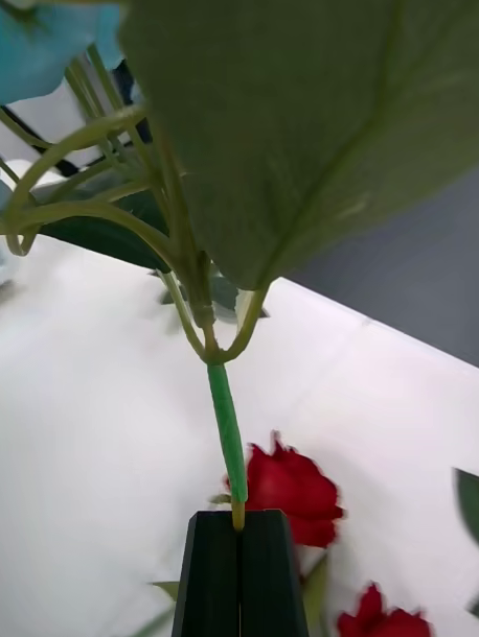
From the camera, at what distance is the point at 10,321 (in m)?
0.54

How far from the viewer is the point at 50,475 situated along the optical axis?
38.7cm

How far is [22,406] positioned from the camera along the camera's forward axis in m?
0.45

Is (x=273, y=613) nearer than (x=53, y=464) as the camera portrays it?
Yes

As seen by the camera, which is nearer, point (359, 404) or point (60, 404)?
point (359, 404)

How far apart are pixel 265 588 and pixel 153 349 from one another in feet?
1.34

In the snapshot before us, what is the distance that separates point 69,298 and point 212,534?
52.5 centimetres

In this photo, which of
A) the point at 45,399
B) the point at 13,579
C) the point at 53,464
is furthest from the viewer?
the point at 45,399

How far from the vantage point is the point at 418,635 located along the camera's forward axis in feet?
0.75

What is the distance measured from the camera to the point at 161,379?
0.44 meters

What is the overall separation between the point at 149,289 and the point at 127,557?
31.8 centimetres

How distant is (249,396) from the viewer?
41.4cm

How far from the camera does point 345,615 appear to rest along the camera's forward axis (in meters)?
0.24

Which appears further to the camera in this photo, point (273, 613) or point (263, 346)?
point (263, 346)

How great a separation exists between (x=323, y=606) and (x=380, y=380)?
0.20 meters

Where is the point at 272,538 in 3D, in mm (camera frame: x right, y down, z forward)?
(7, 47, 88)

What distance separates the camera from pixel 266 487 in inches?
11.32

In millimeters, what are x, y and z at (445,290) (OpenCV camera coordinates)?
(241, -33, 485)

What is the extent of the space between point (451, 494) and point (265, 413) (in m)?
0.17

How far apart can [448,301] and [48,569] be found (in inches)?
18.86

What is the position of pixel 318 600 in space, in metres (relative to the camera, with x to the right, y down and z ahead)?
(0.052, 0.187, 0.269)

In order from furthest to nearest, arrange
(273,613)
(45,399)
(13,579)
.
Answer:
(45,399), (13,579), (273,613)

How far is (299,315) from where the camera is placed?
1.558ft
